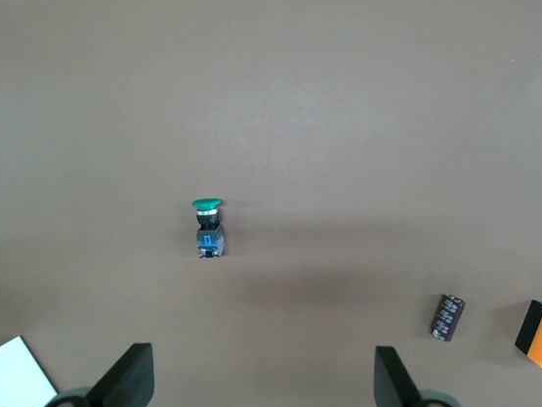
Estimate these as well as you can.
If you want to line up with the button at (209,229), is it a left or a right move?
I'm going with left.
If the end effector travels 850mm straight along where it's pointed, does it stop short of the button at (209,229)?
nope
